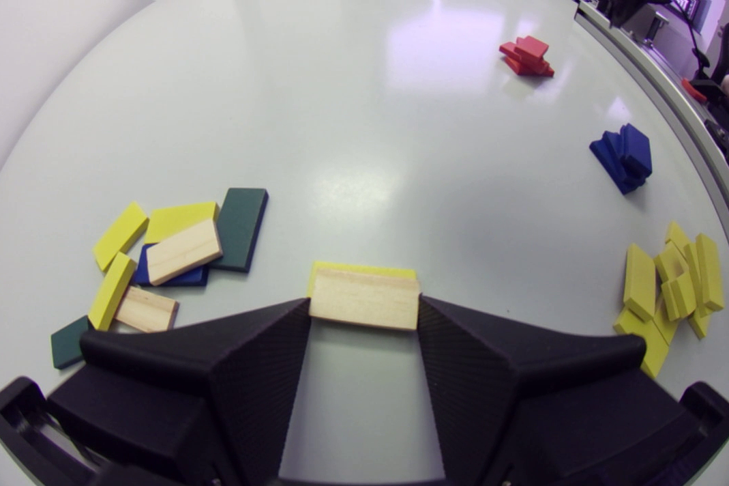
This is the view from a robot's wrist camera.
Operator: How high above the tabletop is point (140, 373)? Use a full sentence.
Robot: Measured up from the tabletop, point (140, 373) is at 6.7 centimetres.
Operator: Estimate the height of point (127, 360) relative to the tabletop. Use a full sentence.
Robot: Measured up from the tabletop, point (127, 360) is at 6.9 centimetres.
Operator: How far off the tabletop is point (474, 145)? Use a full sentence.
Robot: Measured up from the tabletop, point (474, 145) is at 0.0 centimetres.
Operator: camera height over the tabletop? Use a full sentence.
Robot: The camera is 12.0 centimetres above the tabletop.
